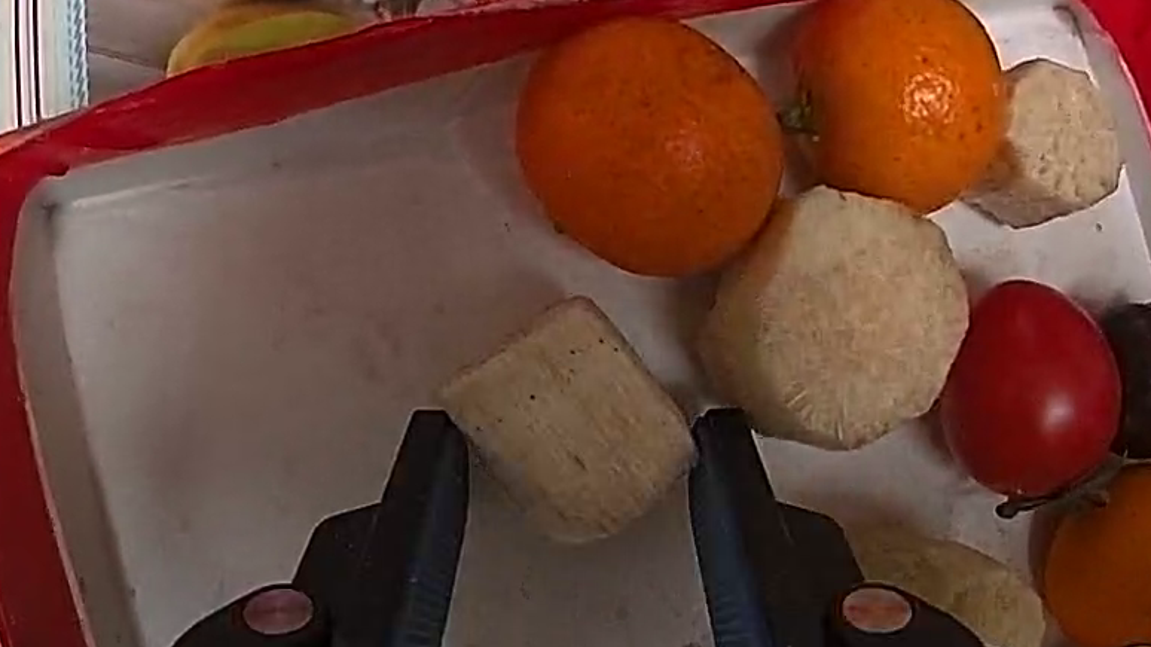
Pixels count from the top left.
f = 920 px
Name the side of the beige cut chunk at x=565, y=415 where the red tomato at x=1037, y=394 is, right or left.
right

Excluding the object nearer the left edge of the view, which one remains, the orange at x=649, y=146 or the red tomato at x=1037, y=394?
the red tomato

